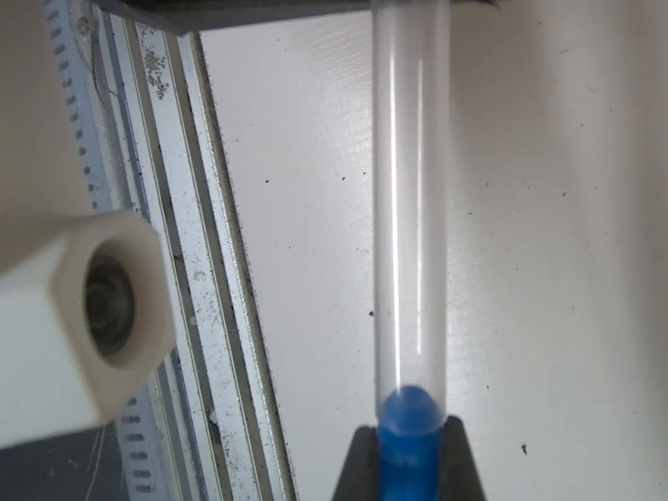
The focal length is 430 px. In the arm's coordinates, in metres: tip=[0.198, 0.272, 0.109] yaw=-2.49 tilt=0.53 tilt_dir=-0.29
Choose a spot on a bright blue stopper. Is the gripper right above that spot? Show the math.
Bright blue stopper: at (413, 462)
Where the gripper would land: (398, 450)
Gap right in the picture ≈ 0.006 m
Gap up in the picture ≈ 0.004 m
Picture right, in the arm's axes = (cos(yaw), sin(yaw)) = (cos(-2.49), sin(-2.49)) = (-0.795, -0.606)
Picture up, in the arm's axes = (-sin(yaw), cos(yaw)) = (0.606, -0.795)
Move = gap right · picture right + gap up · picture up = 0.006 · (-0.795, -0.606) + 0.004 · (0.606, -0.795) = (-0.002, -0.007) m
Target = tip + move = (0.198, 0.272) + (-0.002, -0.007) = (0.196, 0.265) m
Length of the move = √((-0.002)² + (-0.007)²) = 0.007 m
Lined up (within 0.02 m)? 0.007 < 0.02, so yes
